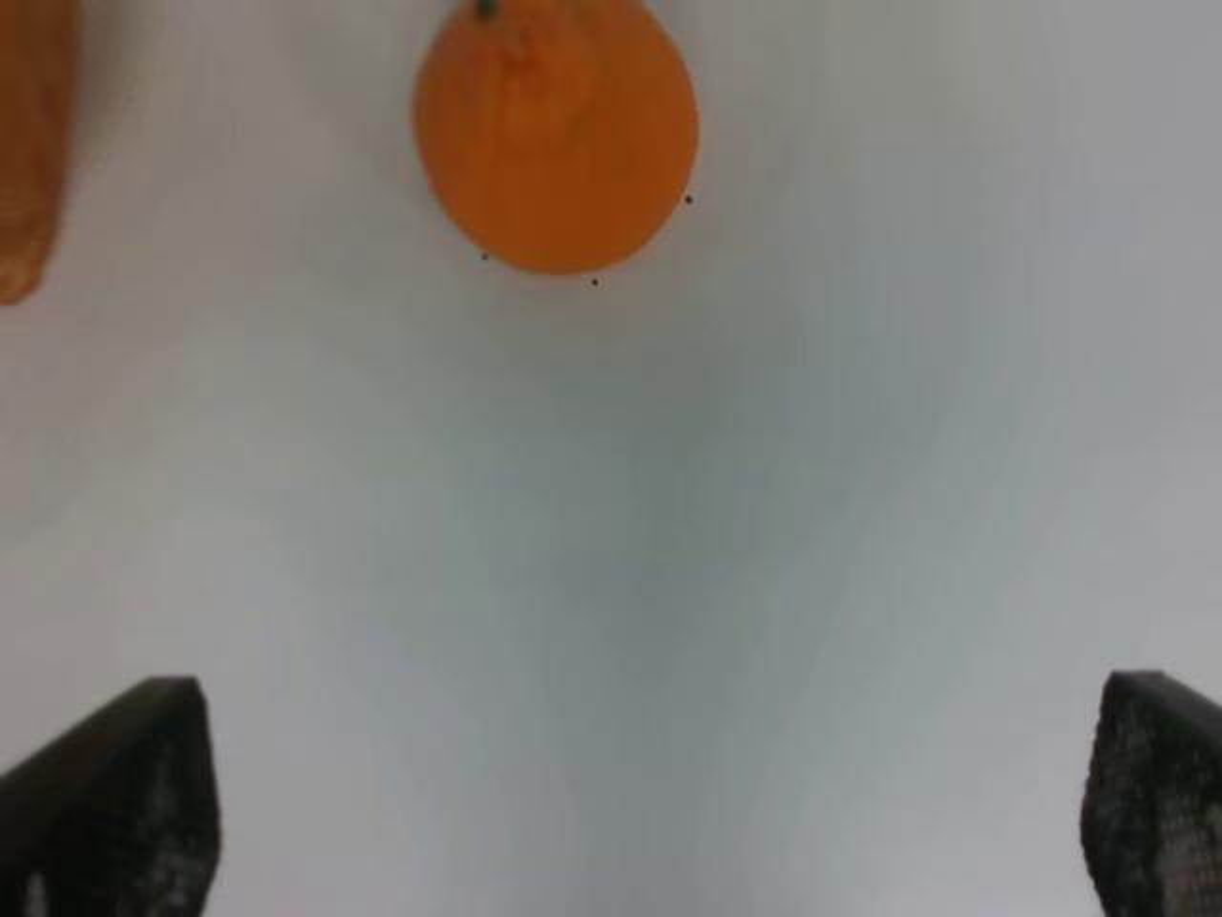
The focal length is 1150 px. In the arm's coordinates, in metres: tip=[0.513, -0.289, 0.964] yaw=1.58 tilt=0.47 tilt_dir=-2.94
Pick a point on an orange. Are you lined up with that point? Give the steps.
Orange: at (558, 125)
Going straight down, the gripper lands at: (694, 620)
Error right in the image: about -0.034 m
Error up in the image: about 0.135 m
Image right, in the arm's axes = (cos(yaw), sin(yaw)) = (cos(1.58), sin(1.58)) = (-0.009, 1.000)
Image up, in the arm's axes = (-sin(yaw), cos(yaw)) = (-1.000, -0.009)
Move = error right * image right + error up * image up = -0.034 * (-0.009, 1.000) + 0.135 * (-1.000, -0.009) = (-0.135, -0.035) m
Goal = tip + move = (0.513, -0.289) + (-0.135, -0.035) = (0.378, -0.324) m
Distance to move = sqrt((-0.135)^2 + (-0.035)^2) = 0.139 m
Lined up (within 0.02 m)? 0.139 >= 0.02, so no
